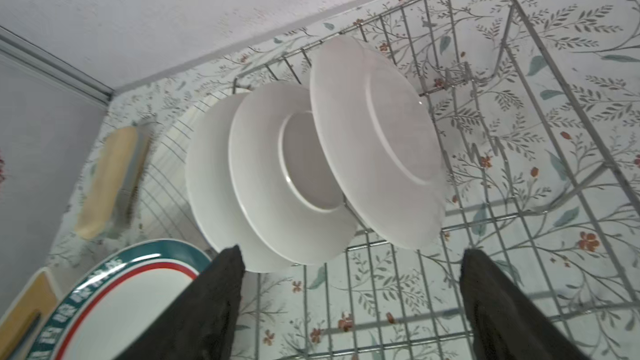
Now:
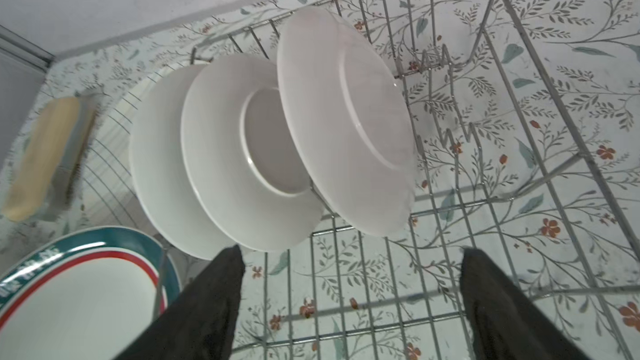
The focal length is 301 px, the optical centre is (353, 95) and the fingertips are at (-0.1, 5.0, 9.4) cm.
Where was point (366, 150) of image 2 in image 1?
[394, 167]
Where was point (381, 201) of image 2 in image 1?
[410, 214]
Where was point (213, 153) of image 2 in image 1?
[256, 173]
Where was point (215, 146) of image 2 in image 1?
[257, 167]
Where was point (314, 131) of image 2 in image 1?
[345, 149]
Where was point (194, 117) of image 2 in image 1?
[237, 140]
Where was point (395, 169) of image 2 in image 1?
[423, 184]
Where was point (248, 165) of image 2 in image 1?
[287, 183]
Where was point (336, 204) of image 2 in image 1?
[367, 217]
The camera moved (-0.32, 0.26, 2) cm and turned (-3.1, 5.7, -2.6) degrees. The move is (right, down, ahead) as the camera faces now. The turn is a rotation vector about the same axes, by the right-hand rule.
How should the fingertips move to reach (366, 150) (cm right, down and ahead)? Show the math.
Match in image 1: (394, 167)
Lens distortion: small
Without the rotation = (394, 167) rotated by (3.1, -5.7, 2.6) degrees = (361, 151)
Disparity in x = 361 − 366 = -5 px, too small to triangulate
Depth by eye ≈ 21.7 cm
Right of the camera ≈ 1.0 cm
Down from the camera ≈ 3.7 cm
From the fingertips = (right, down, depth) − fingertips = (1.0, 3.7, 21.7) − (-0.1, 5.0, 9.4) = (1.1, -1.3, 12.3) cm
Between the fingers? no
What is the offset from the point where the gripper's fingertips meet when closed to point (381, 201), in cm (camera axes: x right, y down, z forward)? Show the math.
Match in image 1: (410, 214)
Lens distortion: small
Without the rotation = (410, 214) rotated by (3.1, -5.7, 2.6) degrees = (374, 196)
Disparity in x = 374 − 381 = -7 px, too small to triangulate
Depth by eye ≈ 22.5 cm
Right of the camera ≈ 2.1 cm
Down from the camera ≈ 7.4 cm
From the fingertips = (right, down, depth) − fingertips = (2.1, 7.4, 22.5) − (-0.1, 5.0, 9.4) = (2.2, 2.4, 13.1) cm
Between the fingers? no
